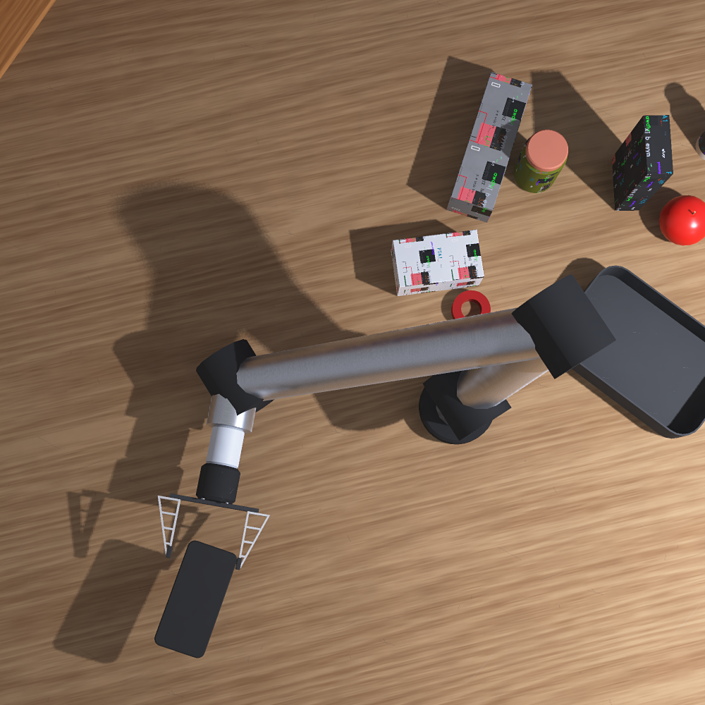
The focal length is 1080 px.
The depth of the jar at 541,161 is 5.3ft.
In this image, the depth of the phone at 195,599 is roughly 5.0ft.
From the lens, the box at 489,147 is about 5.4ft away.
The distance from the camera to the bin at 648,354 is 5.5ft.
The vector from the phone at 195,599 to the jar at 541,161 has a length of 2.7ft.
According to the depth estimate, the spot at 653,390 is 5.5ft from the camera.
